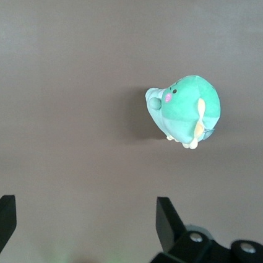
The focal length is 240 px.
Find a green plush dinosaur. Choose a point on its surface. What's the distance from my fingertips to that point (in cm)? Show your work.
Where the fingertips would meet: pixel (88, 202), depth ~ 16.4 cm
Green plush dinosaur: pixel (187, 109), depth ~ 41.1 cm
Forward = object depth - fingertip depth = 41.1 - 16.4 = 24.7 cm
Right of the fingertips ~ 15.3 cm
Down from the fingertips ~ -7.0 cm
Distance = sqrt(forward**2 + right**2 + down**2) = sqrt(24.7**2 + 15.3**2 + (-7.0)**2) = 29.9 cm
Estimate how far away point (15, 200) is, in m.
0.635
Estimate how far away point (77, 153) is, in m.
0.610
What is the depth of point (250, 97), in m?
0.582
